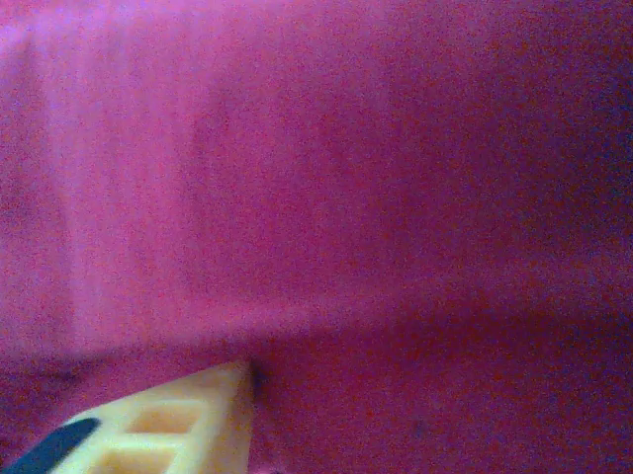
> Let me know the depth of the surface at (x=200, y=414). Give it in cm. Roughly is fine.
7 cm.
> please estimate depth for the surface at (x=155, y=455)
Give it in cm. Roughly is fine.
The camera is 6 cm from the surface at (x=155, y=455).
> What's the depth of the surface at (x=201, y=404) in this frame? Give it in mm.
Maybe 71 mm.
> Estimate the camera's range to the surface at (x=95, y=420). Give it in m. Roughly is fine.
0.06 m, roughly.
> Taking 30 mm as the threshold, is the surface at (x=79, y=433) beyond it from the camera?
yep
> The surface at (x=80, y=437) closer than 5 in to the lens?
yep
